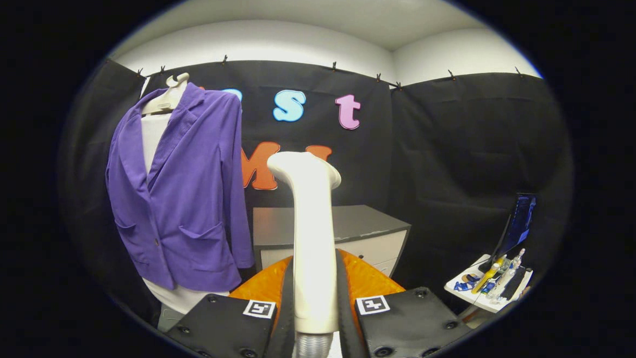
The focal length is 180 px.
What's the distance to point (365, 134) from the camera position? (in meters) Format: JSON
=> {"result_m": 1.215}
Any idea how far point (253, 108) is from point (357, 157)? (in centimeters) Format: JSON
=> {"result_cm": 77.8}
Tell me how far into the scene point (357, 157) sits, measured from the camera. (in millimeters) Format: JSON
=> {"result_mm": 1208}
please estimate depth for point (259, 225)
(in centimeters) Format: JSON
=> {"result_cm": 50.3}
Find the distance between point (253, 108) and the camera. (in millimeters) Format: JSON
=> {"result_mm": 941}
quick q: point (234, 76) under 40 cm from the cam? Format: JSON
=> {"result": false}
